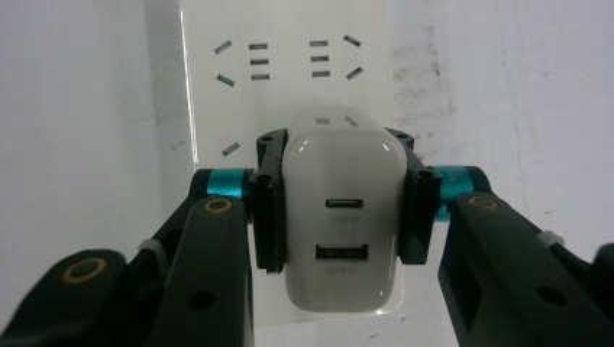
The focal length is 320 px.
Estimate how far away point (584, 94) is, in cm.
17.2
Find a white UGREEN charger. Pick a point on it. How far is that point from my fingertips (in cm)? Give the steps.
Where the fingertips would meet: at (331, 191), depth ≈ 11.2 cm
White UGREEN charger: at (343, 168), depth ≈ 8.3 cm
Forward = object depth - fingertip depth = 8.3 - 11.2 = -2.9 cm
Right of the fingertips ≈ 0.1 cm
Down from the fingertips ≈ -0.8 cm
Straight-line distance = sqrt(forward^2 + right^2 + down^2) = sqrt((-2.9)^2 + 0.1^2 + (-0.8)^2) = 3.0 cm
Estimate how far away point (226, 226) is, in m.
0.068
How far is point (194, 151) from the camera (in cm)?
13.0
